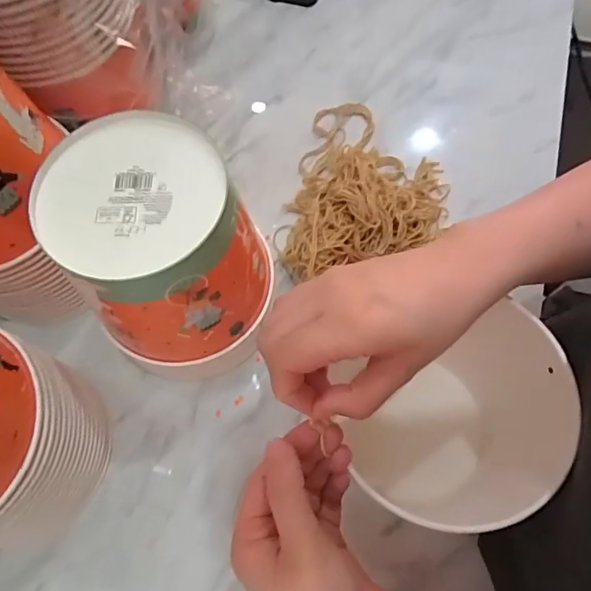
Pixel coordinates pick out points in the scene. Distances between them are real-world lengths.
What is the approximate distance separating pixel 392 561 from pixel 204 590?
155 mm

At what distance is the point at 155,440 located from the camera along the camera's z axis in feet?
1.423

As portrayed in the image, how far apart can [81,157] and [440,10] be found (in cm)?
49.5

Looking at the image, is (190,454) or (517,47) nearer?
(190,454)

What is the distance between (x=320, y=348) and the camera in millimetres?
244

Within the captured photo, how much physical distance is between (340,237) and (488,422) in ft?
0.701

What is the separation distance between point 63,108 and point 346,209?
27.7 cm

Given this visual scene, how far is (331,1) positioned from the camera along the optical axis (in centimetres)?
64.3

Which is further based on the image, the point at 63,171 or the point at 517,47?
the point at 517,47

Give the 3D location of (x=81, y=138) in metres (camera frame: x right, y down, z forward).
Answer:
(-0.150, -0.109, 0.349)

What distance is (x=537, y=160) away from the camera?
21.41 inches

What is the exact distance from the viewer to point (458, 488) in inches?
15.51

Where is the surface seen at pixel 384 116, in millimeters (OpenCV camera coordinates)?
(101, -200, 564)

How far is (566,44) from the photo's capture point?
610 mm

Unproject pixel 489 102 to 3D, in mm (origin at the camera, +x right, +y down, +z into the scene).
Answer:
(223, -218, 575)

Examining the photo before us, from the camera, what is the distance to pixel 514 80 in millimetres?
587

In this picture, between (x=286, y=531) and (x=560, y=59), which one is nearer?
(x=286, y=531)

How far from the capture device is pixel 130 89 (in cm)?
45.7

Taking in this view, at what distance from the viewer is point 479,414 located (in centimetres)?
43.2

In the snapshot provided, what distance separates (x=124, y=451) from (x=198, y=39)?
0.481m

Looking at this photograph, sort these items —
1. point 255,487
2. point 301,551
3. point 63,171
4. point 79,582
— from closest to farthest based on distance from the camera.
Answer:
1. point 301,551
2. point 255,487
3. point 63,171
4. point 79,582

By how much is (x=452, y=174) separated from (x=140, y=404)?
0.403 meters

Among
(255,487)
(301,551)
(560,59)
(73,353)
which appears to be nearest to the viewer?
(301,551)
